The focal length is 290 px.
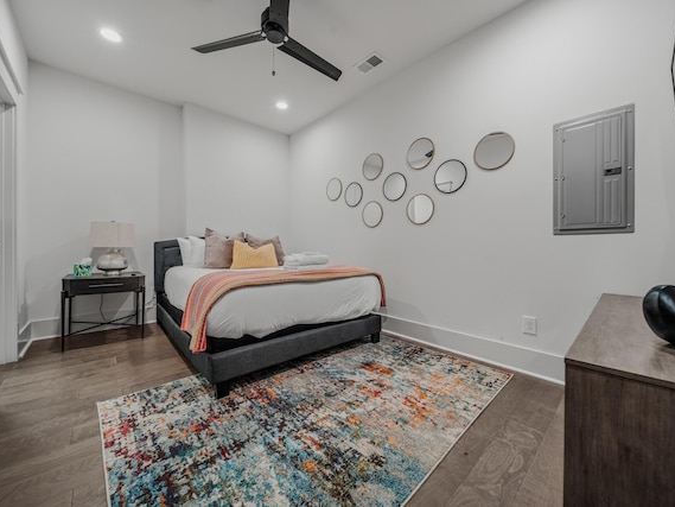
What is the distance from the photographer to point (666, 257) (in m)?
1.75

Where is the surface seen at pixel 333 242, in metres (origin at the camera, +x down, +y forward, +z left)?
(-0.15, 4.05, 0.05)

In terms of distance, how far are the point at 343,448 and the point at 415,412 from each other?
527mm

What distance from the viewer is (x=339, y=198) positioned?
395 cm

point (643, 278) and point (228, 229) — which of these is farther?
point (228, 229)

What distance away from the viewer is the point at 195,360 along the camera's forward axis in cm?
205

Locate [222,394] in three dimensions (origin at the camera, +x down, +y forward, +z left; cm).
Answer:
(89, 186, 73)

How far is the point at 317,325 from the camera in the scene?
8.08 feet

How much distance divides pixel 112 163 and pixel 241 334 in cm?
297

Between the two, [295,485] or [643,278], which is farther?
[643,278]

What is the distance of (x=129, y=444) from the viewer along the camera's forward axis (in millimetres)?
1418

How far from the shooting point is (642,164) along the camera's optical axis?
5.92 feet

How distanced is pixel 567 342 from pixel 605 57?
1.93 metres

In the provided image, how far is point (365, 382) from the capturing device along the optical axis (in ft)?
6.80

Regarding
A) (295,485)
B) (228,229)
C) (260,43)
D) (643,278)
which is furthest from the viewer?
(228,229)

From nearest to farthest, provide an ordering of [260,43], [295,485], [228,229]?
[295,485] < [260,43] < [228,229]

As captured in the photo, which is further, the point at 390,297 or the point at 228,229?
the point at 228,229

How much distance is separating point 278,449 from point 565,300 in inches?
83.6

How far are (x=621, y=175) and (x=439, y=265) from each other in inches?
55.2

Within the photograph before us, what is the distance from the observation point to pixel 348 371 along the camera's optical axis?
226 centimetres

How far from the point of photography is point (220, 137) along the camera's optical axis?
160 inches

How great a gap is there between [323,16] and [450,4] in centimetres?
100

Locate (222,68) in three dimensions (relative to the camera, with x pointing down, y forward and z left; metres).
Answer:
(-1.95, 3.08, 1.21)
